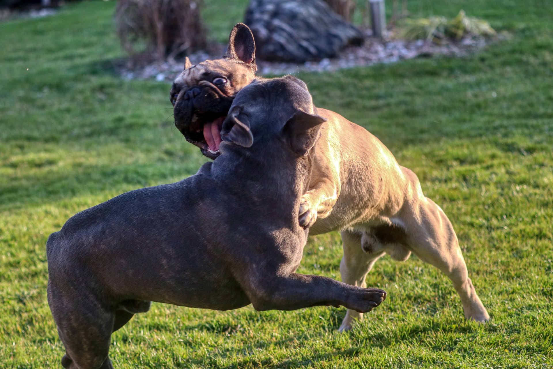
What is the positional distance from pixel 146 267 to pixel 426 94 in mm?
8883

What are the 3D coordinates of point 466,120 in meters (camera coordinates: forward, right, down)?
(9.12, 3.36, -1.13)

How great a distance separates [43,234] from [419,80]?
26.8ft

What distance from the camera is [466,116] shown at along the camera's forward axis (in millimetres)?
9219

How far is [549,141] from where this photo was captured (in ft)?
25.5

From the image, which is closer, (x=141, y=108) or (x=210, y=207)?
(x=210, y=207)

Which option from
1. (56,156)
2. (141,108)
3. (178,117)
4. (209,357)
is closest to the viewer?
(178,117)

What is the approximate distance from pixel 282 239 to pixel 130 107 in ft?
30.2

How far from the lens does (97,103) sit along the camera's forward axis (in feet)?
38.8

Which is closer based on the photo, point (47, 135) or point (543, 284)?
point (543, 284)

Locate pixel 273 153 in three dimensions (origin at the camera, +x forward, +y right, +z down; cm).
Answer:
(292, -2, -18)

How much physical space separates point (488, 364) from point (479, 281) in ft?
4.02

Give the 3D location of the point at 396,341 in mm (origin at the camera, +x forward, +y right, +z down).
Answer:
(4250, 991, 1295)

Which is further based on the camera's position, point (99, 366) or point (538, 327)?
point (538, 327)

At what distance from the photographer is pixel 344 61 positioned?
41.6 ft

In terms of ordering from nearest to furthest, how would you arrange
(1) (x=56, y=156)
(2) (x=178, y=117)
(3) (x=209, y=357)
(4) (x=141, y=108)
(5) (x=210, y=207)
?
(5) (x=210, y=207), (2) (x=178, y=117), (3) (x=209, y=357), (1) (x=56, y=156), (4) (x=141, y=108)

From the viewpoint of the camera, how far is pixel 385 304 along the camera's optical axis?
4785 mm

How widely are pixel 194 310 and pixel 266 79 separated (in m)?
2.64

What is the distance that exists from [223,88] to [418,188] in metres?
1.81

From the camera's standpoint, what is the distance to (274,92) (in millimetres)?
3047

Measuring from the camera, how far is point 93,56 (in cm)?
1555

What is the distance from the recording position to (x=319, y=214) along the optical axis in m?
3.20

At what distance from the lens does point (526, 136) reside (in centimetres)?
804
